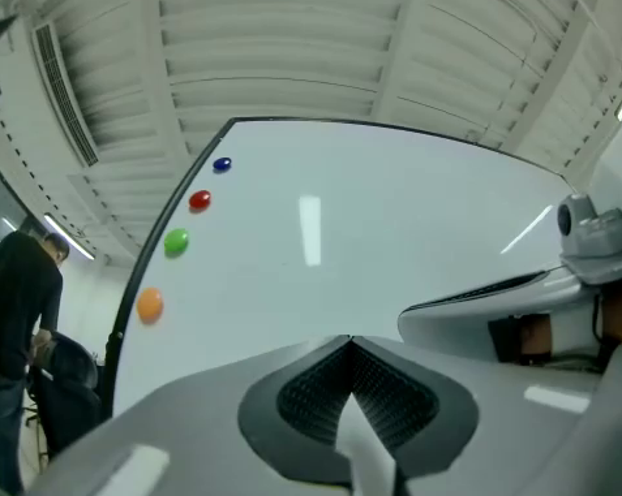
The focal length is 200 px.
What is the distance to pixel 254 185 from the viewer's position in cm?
25.5

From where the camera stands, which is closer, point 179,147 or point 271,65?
point 271,65

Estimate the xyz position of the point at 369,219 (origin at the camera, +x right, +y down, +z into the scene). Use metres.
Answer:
(0.065, -0.032, 0.211)

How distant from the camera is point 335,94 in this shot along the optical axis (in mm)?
1219

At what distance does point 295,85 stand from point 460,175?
4.672 ft

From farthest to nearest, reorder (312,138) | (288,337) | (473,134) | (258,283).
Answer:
(473,134), (312,138), (258,283), (288,337)

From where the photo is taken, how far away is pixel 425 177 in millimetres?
273

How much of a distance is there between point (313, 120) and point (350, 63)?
47.48 inches

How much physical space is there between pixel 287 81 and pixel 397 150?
1350 mm

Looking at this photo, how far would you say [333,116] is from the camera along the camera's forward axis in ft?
4.48

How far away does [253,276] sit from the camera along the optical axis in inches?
7.17

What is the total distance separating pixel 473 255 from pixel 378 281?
139 mm

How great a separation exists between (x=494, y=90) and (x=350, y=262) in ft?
6.99

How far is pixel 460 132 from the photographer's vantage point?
4.330 feet

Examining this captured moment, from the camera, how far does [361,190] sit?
25.0cm

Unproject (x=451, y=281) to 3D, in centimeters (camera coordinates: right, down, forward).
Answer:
(14.5, 3.7, 17.2)

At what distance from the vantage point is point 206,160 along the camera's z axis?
0.29 meters

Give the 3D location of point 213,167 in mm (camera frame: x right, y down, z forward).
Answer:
(-153, -121, 282)

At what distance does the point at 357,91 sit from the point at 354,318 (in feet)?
5.32

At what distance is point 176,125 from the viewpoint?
1357 mm

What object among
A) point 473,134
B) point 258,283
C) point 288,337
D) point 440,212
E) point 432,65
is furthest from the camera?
point 473,134

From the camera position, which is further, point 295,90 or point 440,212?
point 295,90

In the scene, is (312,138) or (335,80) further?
(335,80)
